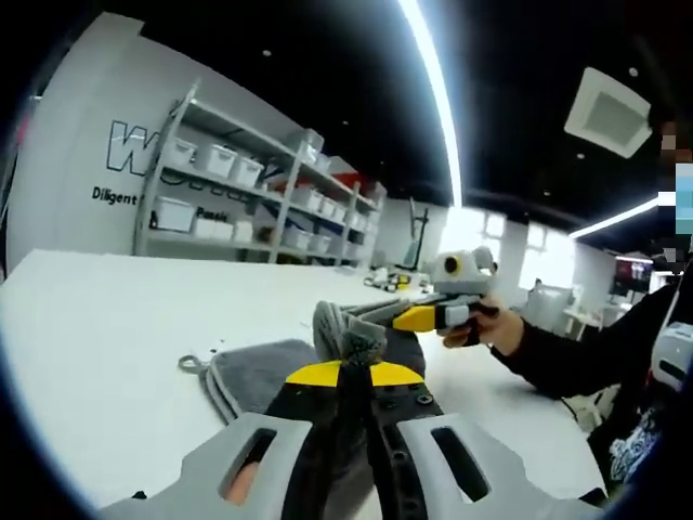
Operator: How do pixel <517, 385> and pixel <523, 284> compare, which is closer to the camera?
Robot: pixel <517, 385>
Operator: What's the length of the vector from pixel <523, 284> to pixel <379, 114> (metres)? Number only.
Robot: 4.90
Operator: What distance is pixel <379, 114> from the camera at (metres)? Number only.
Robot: 2.74
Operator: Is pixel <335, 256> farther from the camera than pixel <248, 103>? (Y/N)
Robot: Y
